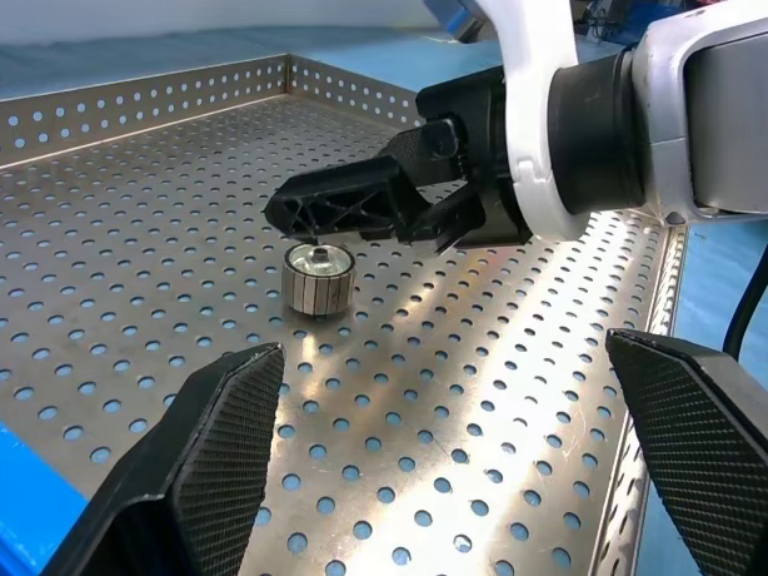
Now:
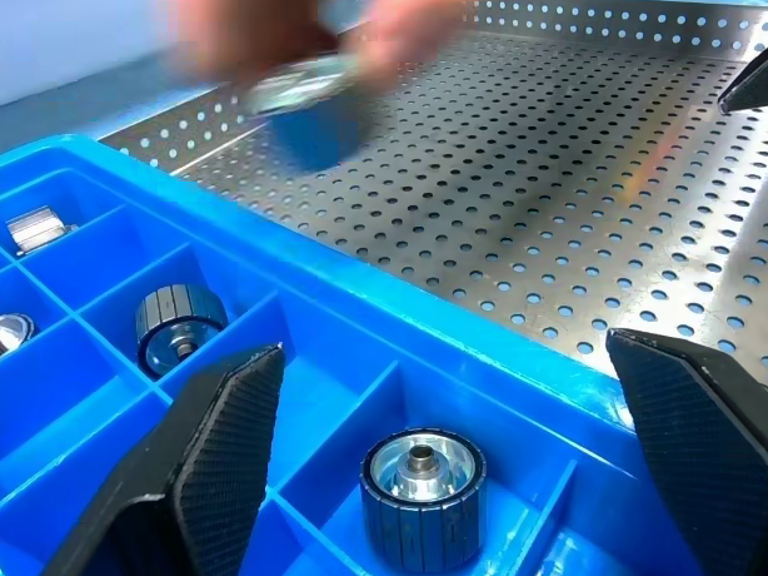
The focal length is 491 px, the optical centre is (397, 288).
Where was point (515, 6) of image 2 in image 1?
[353, 87]
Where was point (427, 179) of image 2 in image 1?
[195, 253]
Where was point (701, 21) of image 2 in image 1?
hidden
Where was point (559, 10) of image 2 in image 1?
[391, 98]
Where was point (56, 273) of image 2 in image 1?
out of view
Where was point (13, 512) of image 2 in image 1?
out of view
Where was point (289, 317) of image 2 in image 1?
out of view
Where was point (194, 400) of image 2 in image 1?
on the gripper
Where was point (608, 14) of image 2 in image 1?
hidden
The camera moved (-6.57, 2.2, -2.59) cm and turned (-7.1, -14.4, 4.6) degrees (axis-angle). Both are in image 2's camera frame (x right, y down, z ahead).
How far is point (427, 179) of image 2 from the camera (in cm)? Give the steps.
In image 1: (195, 253)
Lens distortion: small
Corrected for the turn = (195, 253) rotated by (7.1, 14.4, -4.6) degrees = (322, 206)
Disparity in x = 322 - 427 = -105 px
Pixels from centre = 322 - 397 = -75 px
Depth = (focal length × move right - pixels from centre × move ahead) / disparity = (491 × (-6.57) - (-75) × (-2.59)) / (-105) = (-3225.87 - 194.25) / (-105) = -3420.12 / (-105) = 32.6 cm
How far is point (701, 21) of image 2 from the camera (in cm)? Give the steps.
In image 1: hidden, so can't triangulate
Depth ≈ 41.4 cm
